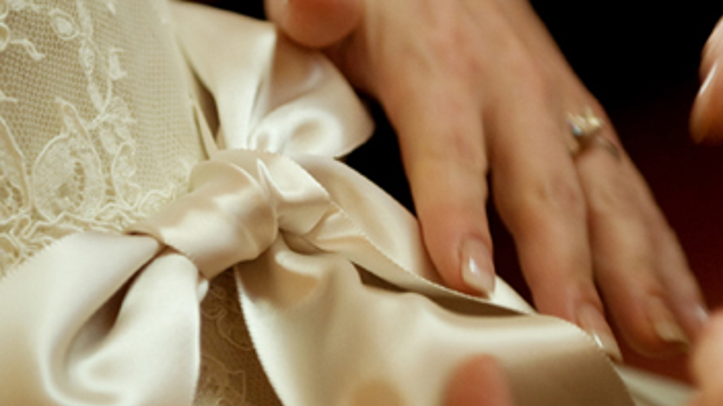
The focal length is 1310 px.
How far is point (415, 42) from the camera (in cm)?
56.8
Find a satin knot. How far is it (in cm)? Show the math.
Position in the image: (237, 209)
Endpoints: (134, 231), (320, 184)
Span in the image = sqrt((320 - 134)^2 + (231 - 184)^2) = 192 px
Physical span: about 6.5 cm
Distance = focal length * physical span / span in the image = 1310 * 6.5 / 192 = 44.3 cm
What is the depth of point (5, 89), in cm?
42.6
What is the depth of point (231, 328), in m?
0.46
